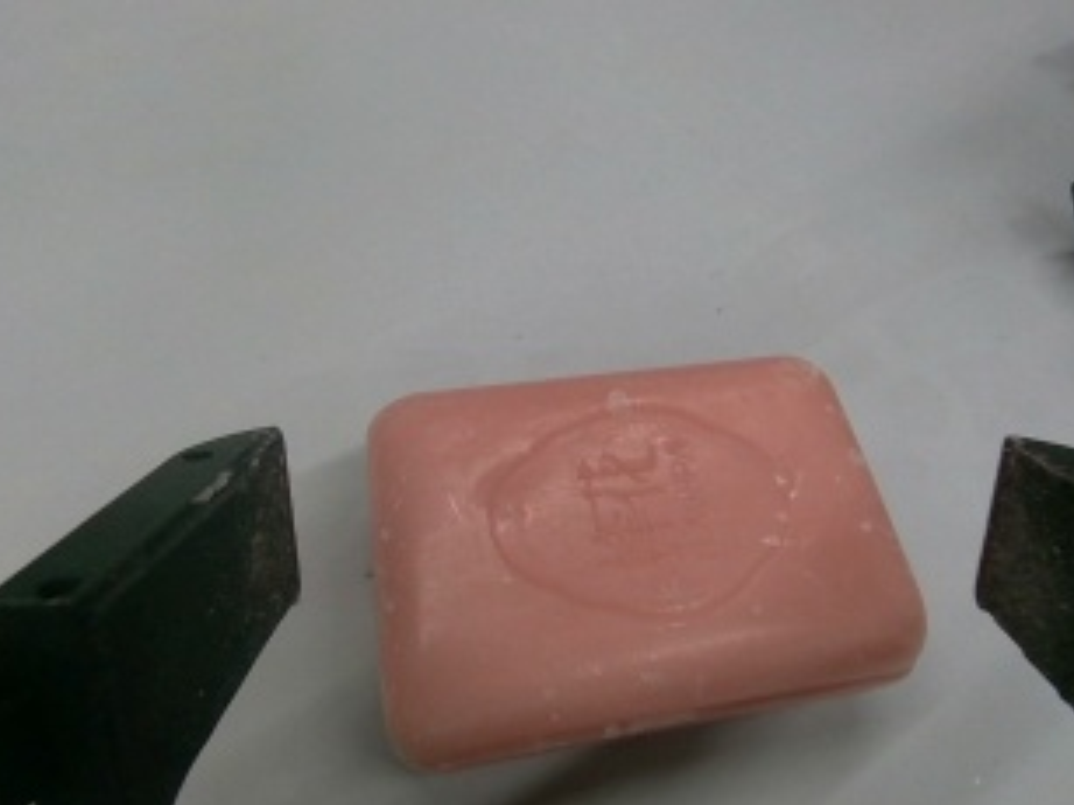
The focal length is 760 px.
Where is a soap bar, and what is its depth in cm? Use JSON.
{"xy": [645, 579], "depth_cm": 10.3}
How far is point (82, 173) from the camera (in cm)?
16.6
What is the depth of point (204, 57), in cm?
19.0
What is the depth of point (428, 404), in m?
0.114
